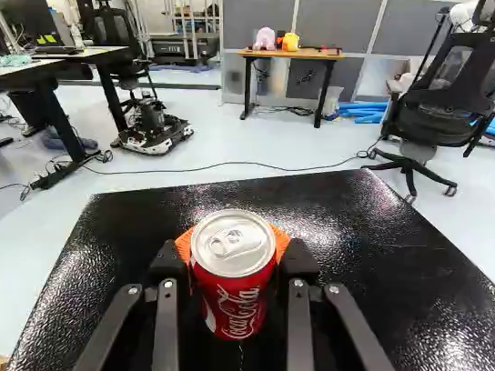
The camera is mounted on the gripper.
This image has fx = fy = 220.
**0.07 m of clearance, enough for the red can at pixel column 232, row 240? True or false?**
True

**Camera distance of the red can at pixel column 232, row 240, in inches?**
5.9 in

